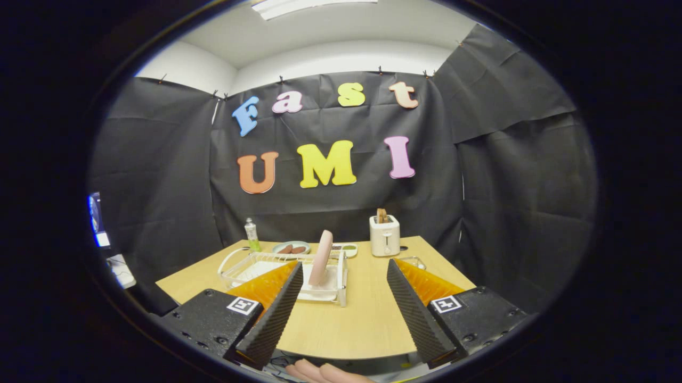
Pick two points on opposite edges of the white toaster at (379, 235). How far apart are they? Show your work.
Real size ≈ 12.1 cm
Edge pixels: (369, 236), (399, 235)
Size in pixels = √((399 − 369)² + (236 − 235)²) = 30 px
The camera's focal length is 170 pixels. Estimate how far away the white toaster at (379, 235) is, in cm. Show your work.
Depth = focal length × real size / size in pixels = 170 × 12.1 / 30 = 68.6 cm
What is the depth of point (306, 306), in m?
0.354
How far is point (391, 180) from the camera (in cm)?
101.4
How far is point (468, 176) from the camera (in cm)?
90.5
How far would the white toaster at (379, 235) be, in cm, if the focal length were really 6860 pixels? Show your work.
Depth = focal length × real size / size in pixels = 6860 × 12.1 / 30 = 2766.9 cm
